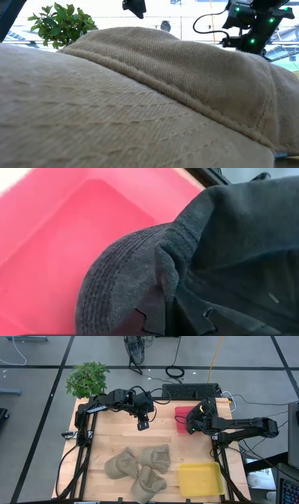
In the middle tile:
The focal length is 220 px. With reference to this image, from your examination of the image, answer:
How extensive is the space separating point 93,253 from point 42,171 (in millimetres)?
101

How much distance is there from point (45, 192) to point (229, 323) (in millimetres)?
210

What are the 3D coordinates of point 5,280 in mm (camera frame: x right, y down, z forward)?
(-119, 24, 172)

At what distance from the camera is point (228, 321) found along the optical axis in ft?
0.217

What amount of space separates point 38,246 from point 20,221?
28 millimetres

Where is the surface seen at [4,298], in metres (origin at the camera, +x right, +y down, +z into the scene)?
(-0.117, 0.037, 0.168)

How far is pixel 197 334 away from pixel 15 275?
6.74 inches

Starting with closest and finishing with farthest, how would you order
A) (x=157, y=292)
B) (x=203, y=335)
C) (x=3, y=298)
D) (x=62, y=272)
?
(x=203, y=335) < (x=157, y=292) < (x=3, y=298) < (x=62, y=272)

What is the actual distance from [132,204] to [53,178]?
88 mm

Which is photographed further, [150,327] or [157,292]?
[157,292]

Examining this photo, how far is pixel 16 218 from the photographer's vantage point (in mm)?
191

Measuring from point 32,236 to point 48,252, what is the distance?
20 mm

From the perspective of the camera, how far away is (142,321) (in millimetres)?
65

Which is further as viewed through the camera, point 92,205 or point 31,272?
point 92,205

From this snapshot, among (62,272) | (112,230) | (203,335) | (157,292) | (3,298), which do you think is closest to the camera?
(203,335)

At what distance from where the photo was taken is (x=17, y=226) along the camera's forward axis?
189mm

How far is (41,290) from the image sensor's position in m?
0.181

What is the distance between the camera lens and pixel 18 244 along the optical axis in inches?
7.29

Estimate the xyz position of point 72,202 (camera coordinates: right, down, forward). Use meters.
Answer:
(-0.080, -0.051, 0.219)

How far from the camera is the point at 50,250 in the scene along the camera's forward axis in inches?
7.68

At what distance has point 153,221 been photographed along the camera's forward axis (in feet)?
0.822

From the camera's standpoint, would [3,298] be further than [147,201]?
No

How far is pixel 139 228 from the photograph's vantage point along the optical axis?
0.241m
